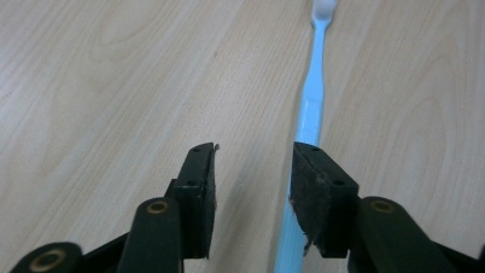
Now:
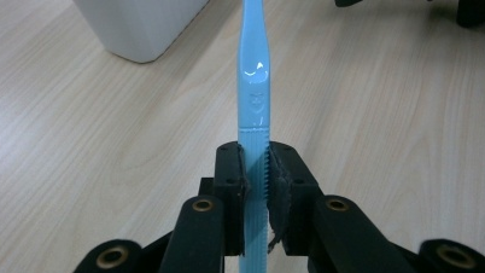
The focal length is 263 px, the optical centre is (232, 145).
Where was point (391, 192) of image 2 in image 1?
[423, 57]
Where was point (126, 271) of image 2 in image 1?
on the gripper
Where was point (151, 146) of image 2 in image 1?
[136, 16]
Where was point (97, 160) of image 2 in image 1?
[71, 34]
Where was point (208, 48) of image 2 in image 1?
out of view
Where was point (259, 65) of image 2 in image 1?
moved
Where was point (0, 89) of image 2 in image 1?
out of view
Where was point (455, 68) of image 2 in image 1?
out of view
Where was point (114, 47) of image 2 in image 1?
out of view
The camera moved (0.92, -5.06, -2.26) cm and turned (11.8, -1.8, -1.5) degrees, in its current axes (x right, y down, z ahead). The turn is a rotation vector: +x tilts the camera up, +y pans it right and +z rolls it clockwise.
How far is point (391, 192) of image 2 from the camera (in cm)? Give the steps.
In image 1: (423, 57)
Lens distortion: small
Without the rotation = (423, 57) rotated by (-11.8, 1.8, 1.5) degrees = (429, 118)
Shift in y = 118 - 192 = -74 px
Pixels from centre = 118 - 145 = -27 px
Depth = (focal length * move down - pixels from centre * move ahead) / shift = (263 * (-5.06) - (-27) * (-2.26)) / (-74) = (-1330.78 - 61.02) / (-74) = -1391.8 / (-74) = 18.8 cm
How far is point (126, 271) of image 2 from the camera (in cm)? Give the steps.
In image 1: it moves with the camera, so can't triangulate
Estimated depth: about 5.2 cm
